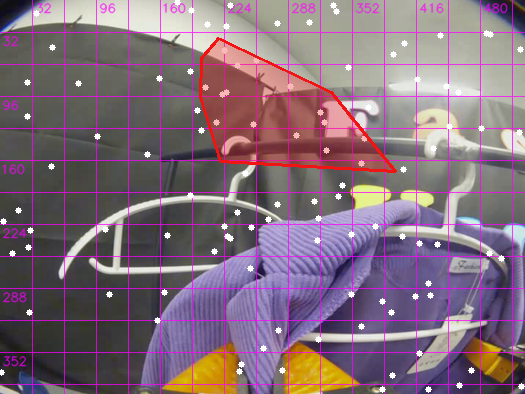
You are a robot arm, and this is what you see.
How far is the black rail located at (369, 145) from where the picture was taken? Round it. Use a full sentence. Looking through the camera, the black rail located at (369, 145) is about 0.21 meters away.
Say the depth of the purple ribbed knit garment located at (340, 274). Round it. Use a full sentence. From where the picture was taken, the purple ribbed knit garment located at (340, 274) is about 0.12 meters away.
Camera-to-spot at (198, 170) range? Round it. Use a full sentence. From where the picture was taken, the spot at (198, 170) is about 0.99 meters away.
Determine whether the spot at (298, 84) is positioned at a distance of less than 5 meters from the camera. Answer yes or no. Yes
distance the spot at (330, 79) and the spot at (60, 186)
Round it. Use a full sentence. The distance of the spot at (330, 79) from the spot at (60, 186) is about 3.24 meters.
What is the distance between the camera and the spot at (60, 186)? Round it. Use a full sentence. The photo places the spot at (60, 186) at a depth of 0.57 meters.
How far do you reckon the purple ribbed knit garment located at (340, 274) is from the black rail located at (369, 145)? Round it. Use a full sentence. The actual distance between the purple ribbed knit garment located at (340, 274) and the black rail located at (369, 145) is close to 0.15 meters.
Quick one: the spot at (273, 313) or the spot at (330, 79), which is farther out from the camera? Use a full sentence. Measured from the camera, the farther of the spot at (330, 79) and the spot at (273, 313) is the spot at (330, 79).
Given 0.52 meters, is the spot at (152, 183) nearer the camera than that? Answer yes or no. No
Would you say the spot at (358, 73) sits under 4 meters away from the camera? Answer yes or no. Yes
